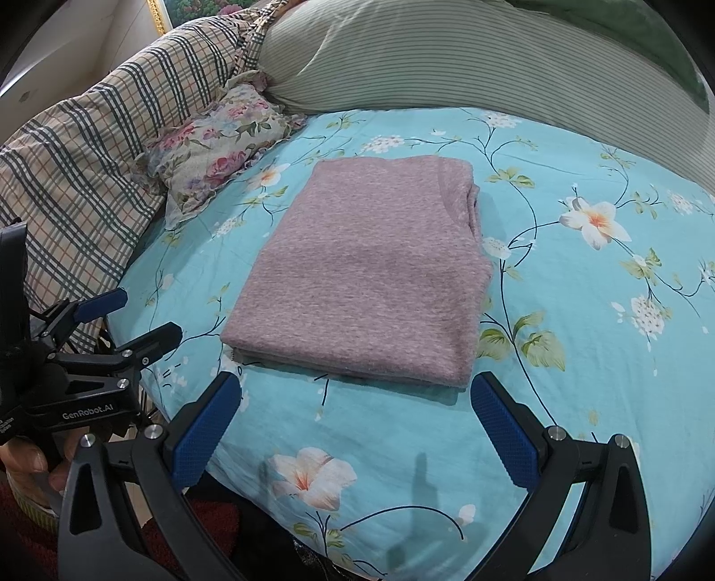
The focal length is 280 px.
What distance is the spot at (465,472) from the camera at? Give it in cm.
14.9 cm
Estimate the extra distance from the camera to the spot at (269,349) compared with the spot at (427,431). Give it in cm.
4.1 cm
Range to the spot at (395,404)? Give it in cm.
19.2 cm
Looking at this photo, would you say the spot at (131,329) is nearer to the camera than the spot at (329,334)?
No
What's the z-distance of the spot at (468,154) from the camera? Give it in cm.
36.9 cm
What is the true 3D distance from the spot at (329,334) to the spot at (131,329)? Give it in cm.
33.6 cm
